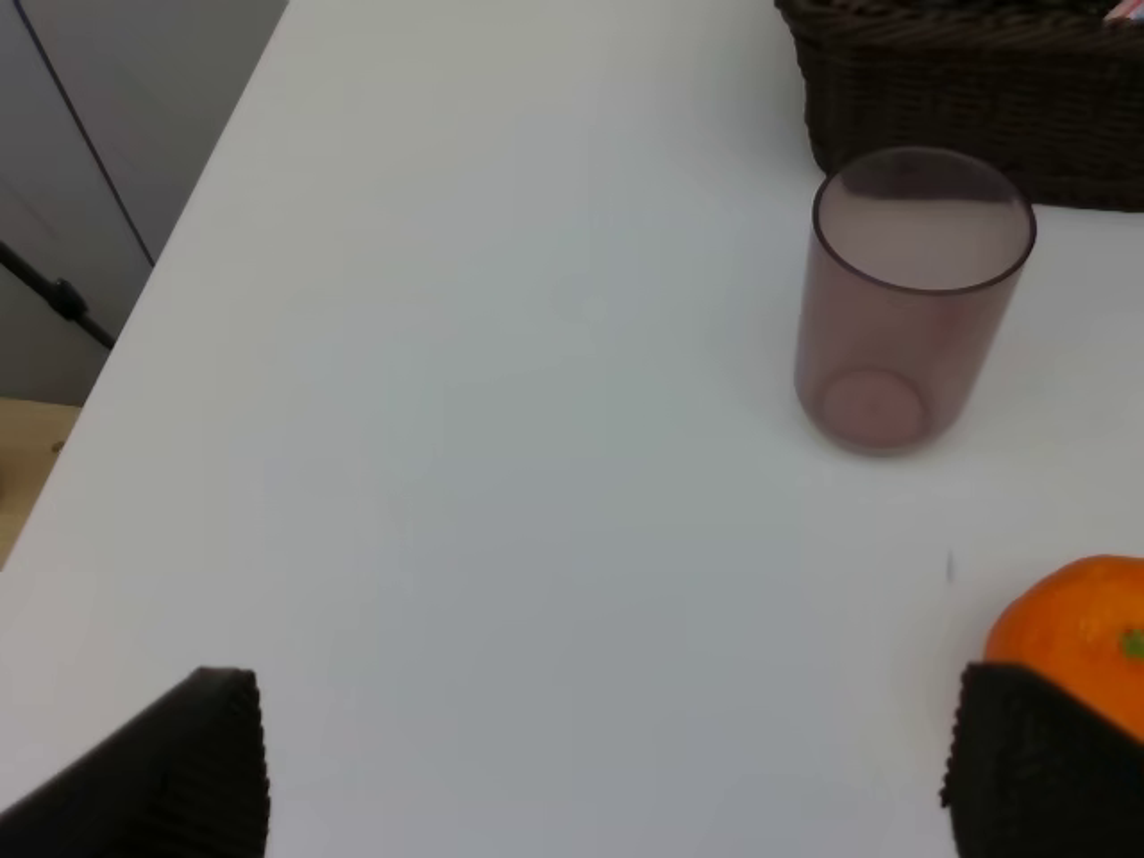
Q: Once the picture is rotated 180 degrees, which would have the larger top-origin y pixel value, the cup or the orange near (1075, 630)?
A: The cup
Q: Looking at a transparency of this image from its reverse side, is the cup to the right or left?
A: Left
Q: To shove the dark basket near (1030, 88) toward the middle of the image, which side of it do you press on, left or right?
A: Right
